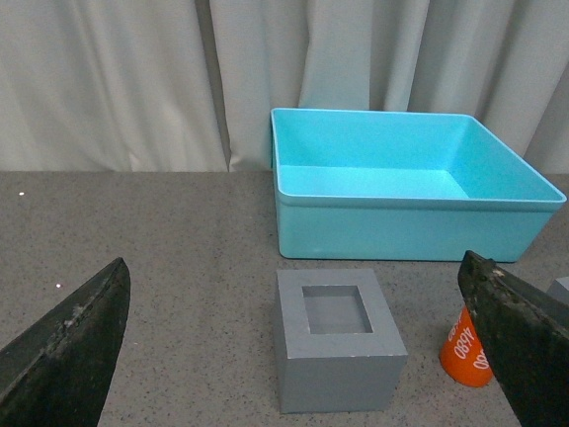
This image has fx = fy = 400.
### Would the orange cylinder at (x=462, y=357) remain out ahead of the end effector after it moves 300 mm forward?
nope

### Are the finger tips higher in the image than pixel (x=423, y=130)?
nope

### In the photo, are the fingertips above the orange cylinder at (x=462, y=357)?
yep

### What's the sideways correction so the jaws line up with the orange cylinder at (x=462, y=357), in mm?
174 right

